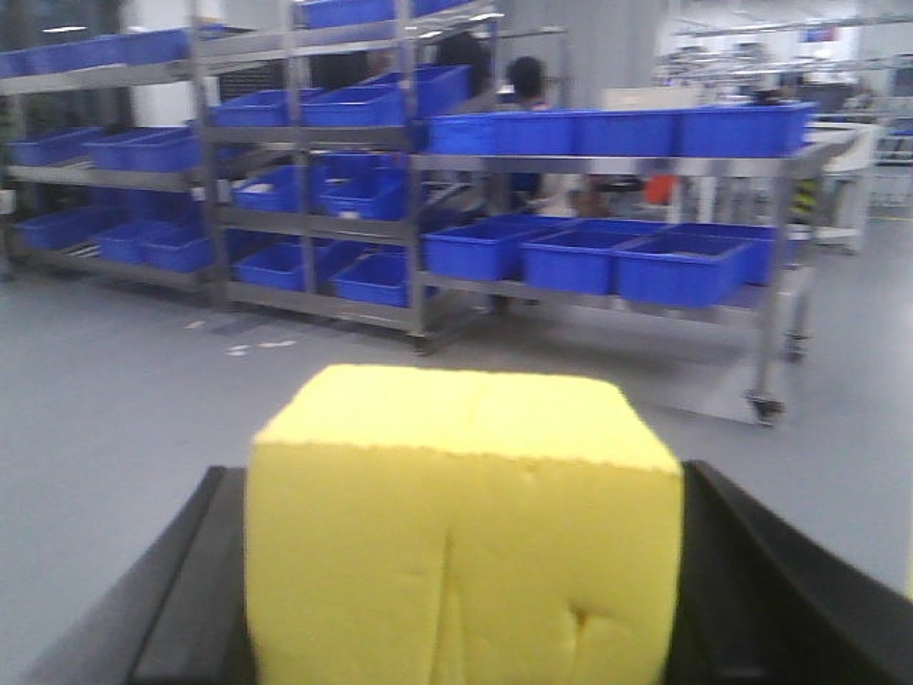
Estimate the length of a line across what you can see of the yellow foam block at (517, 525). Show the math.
Real size ≈ 5.1 cm
Edges: (246, 525), (681, 525)
Apparent size = 681 - 246 = 435 px
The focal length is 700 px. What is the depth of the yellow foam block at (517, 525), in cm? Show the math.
Depth = focal length · real size / apparent size = 700 · 5.1 / 435 = 8.2 cm
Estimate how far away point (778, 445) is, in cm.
216.0
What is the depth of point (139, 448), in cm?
226.0
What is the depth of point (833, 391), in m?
2.479
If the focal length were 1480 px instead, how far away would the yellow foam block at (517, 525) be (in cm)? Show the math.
Depth = focal length · real size / apparent size = 1480 · 5.1 / 435 = 17.4 cm
